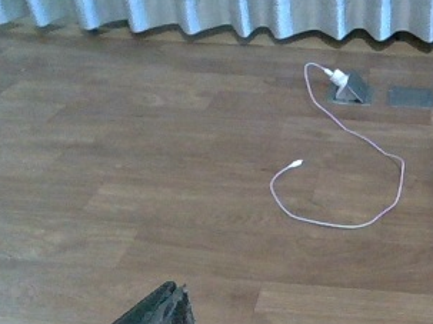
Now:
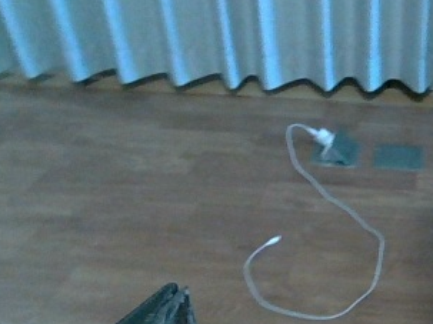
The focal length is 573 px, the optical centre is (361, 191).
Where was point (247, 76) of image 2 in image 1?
[258, 27]
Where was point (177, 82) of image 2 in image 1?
[189, 30]
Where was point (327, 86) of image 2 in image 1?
[339, 35]
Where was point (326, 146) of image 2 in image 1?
[341, 86]
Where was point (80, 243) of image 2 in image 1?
[105, 165]
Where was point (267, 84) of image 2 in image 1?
[279, 34]
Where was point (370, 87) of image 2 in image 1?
[381, 37]
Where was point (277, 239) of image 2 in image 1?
[300, 162]
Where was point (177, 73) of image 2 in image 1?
[189, 21]
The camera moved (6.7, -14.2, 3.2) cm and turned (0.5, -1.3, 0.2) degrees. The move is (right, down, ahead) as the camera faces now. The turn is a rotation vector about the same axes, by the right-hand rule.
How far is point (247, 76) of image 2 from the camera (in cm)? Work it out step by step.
In image 1: (258, 27)
Lens distortion: small
Corrected for the turn = (258, 27) rotated by (-0.5, 1.3, -0.2) degrees = (271, 33)
Shift in y = 33 − 76 = -43 px
Pixels from centre = 33 − 191 = -158 px
Depth = (focal length × move down − pixels from centre × move ahead) ÷ shift = (573 × (-14.2) − (-158) × 3.2) ÷ (-43) = (-8136.6 − (-505.6)) ÷ (-43) = -7631 ÷ (-43) = 177.5 cm
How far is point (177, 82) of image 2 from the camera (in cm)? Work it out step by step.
In image 1: (189, 30)
Lens distortion: small
Corrected for the turn = (189, 30) rotated by (-0.5, 1.3, -0.2) degrees = (203, 37)
Shift in y = 37 − 82 = -45 px
Pixels from centre = 37 − 191 = -154 px
Depth = (focal length × move down − pixels from centre × move ahead) ÷ shift = (573 × (-14.2) − (-154) × 3.2) ÷ (-45) = (-8136.6 − (-492.8)) ÷ (-45) = -7643.8 ÷ (-45) = 169.9 cm
